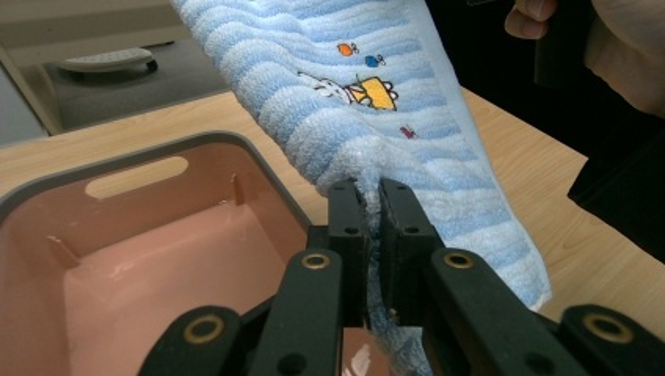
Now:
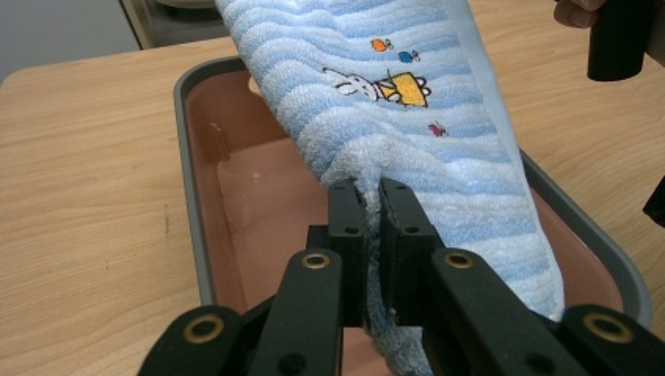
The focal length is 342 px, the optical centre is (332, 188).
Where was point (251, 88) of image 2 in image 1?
[91, 195]
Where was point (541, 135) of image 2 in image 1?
hidden
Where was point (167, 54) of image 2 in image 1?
[26, 151]
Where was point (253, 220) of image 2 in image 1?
[98, 330]
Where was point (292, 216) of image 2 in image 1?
[141, 319]
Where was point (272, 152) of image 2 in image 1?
[128, 250]
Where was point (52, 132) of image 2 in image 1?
out of view
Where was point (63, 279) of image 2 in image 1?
out of view
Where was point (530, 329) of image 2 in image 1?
on the gripper
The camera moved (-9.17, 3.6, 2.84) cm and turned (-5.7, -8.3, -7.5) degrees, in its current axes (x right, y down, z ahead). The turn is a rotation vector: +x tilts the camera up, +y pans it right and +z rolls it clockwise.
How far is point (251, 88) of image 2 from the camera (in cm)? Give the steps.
Same point in image 1: (91, 195)
Lens distortion: small
With the camera's turn undone = (91, 195) rotated by (5.7, 8.3, 7.5) degrees = (160, 136)
Parallax in x = 160 - 251 = -91 px
Pixels from centre = 160 - 332 = -172 px
Depth = (focal length × move right - pixels from centre × move ahead) / parallax = (342 × (-9.17) - (-172) × 2.84) / (-91) = (-3136.14 - (-488.48)) / (-91) = -2647.66 / (-91) = 29.1 cm
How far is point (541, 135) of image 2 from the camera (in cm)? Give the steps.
Same point in image 1: hidden, so can't triangulate
Depth ≈ 35.2 cm
